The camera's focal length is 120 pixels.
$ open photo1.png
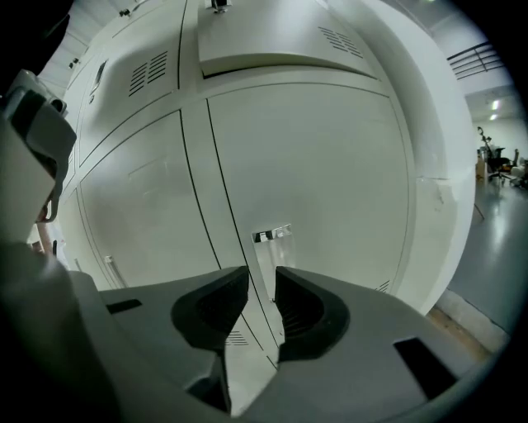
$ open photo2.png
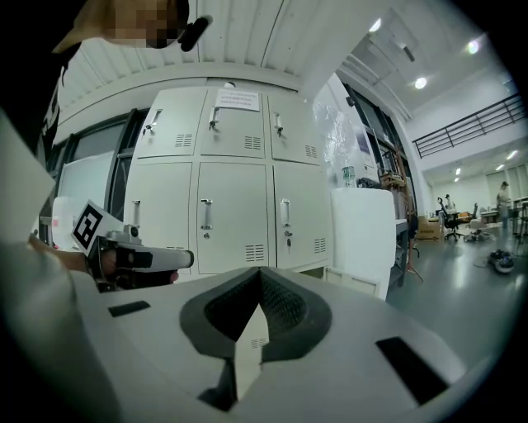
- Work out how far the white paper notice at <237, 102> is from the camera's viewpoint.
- Approximately 19.6 inches
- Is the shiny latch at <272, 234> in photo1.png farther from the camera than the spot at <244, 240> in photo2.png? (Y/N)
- N
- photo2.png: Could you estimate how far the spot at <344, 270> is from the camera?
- Approximately 19.2 inches
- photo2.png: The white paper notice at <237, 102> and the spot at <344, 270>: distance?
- Approximately 37.8 inches
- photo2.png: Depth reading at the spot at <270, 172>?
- Approximately 19.6 inches
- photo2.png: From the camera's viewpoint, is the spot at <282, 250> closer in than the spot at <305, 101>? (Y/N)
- Y
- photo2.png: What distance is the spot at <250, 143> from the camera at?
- Approximately 19.3 inches
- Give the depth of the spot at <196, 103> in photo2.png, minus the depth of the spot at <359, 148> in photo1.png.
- 13.2 inches
